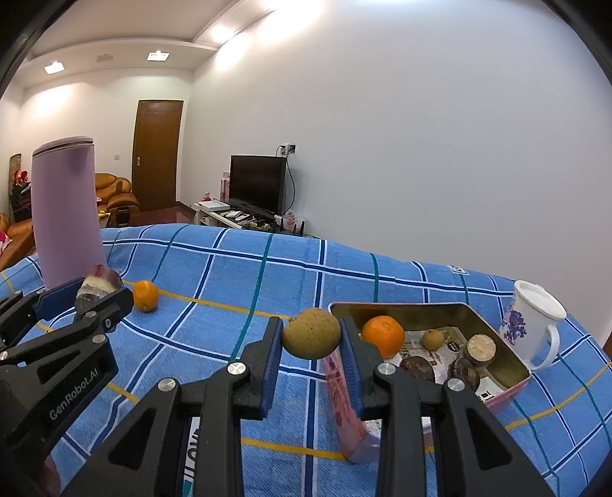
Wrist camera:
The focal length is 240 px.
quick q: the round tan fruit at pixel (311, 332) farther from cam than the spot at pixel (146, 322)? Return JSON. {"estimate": false}
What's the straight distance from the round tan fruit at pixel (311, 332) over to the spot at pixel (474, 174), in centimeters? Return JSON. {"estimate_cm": 123.2}
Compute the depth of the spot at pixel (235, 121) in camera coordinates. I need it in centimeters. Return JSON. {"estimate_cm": 216.6}
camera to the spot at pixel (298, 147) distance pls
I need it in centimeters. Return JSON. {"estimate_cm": 165.3}
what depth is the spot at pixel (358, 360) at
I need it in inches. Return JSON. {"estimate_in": 3.3}
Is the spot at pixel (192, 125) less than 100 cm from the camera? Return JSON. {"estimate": false}
